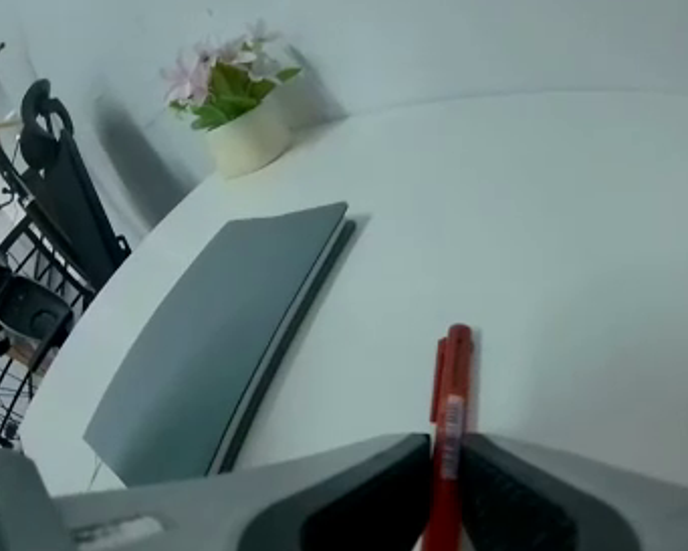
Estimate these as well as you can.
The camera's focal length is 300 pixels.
Q: How much distance lies between the red pen located at (452,368) and the point at (352,237), point to point? (Unit: centimeters) Leave out the unit.
A: 14.1
Q: Give the depth of the red pen located at (452,368) relative to the camera. (Unit: centimeters) Leave out the unit.
A: 12.2
Q: Please compare the point at (184,408) and the point at (283,87) and say which is nearer to the camera.
A: point at (184,408)
Q: How far is the point at (283,87) to the point at (273,380)? (Unit: centimeters) Leave out the unit.
A: 52.6
Q: I'd like to know how much farther the point at (567,79) is than the point at (352,237) from where the camera is. (Unit: centimeters) Leave out the unit.
A: 5.1
Q: Which of the point at (273,380) and the point at (652,57) is at the front, depth-wise?
A: point at (273,380)
